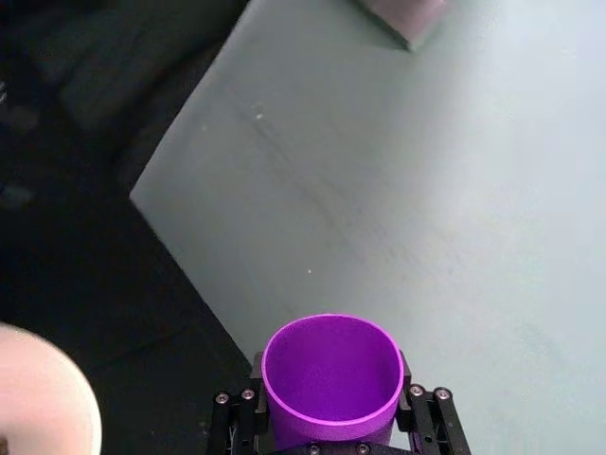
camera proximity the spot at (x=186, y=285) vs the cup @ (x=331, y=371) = the cup @ (x=331, y=371)
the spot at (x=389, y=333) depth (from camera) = 71.8 centimetres
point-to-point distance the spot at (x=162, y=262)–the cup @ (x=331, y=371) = 39.4 centimetres
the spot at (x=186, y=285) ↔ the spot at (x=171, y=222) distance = 43.2 centimetres
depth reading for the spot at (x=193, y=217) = 87.4 centimetres
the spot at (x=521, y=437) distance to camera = 63.9 centimetres
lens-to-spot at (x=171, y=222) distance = 89.8 centimetres
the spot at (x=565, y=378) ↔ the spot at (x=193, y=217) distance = 78.8 centimetres
